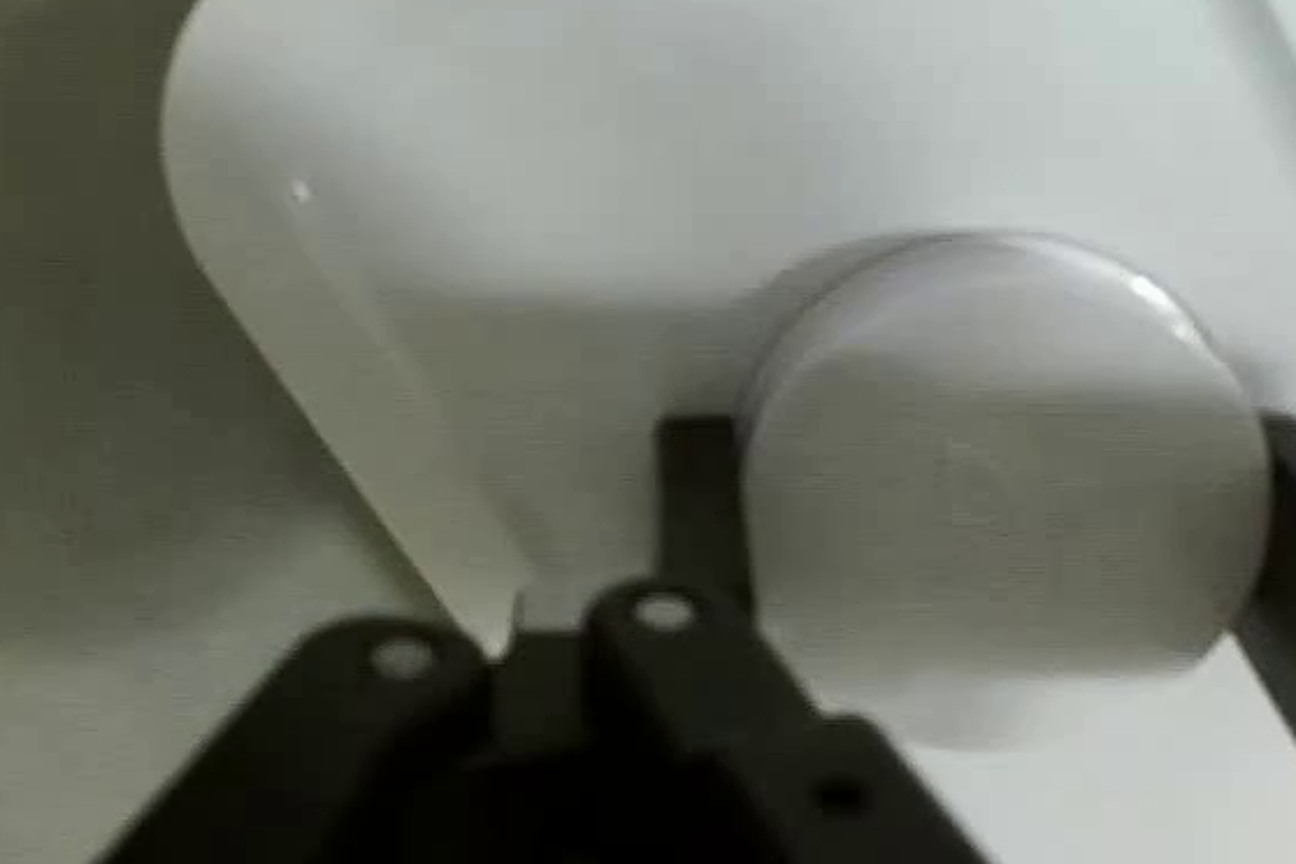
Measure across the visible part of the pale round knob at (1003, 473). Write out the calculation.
True size ≈ 4.9 cm
Edges: (983, 233), (1024, 722)
Size in the image = sqrt((1024 - 983)^2 + (722 - 233)^2) = 491 px
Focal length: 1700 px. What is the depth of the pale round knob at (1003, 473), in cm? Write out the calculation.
Distance from the camera = focal length * true size / size in the image = 1700 * 4.9 / 491 = 17.0 cm
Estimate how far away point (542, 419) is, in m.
0.169
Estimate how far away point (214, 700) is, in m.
0.213
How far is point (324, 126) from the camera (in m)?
0.153
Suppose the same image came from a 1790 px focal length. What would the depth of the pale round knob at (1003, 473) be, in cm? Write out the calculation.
Distance from the camera = focal length * true size / size in the image = 1790 * 4.9 / 491 = 17.9 cm
